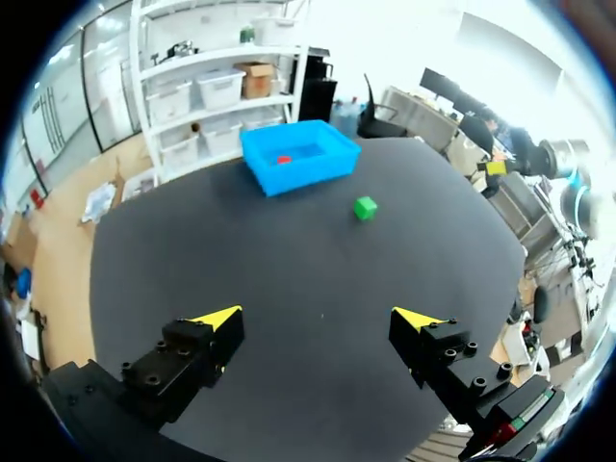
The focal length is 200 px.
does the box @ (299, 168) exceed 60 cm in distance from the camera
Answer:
no
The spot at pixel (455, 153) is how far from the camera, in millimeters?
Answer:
I'd say 1454 mm.
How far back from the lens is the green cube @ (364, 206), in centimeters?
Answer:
That's 37.2 cm.
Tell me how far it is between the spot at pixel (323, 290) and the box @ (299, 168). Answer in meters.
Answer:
That's roughly 0.224 m.
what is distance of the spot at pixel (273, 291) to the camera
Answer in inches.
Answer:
10.9 in or so.
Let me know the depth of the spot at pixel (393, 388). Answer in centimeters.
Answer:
The depth is 21.1 cm.
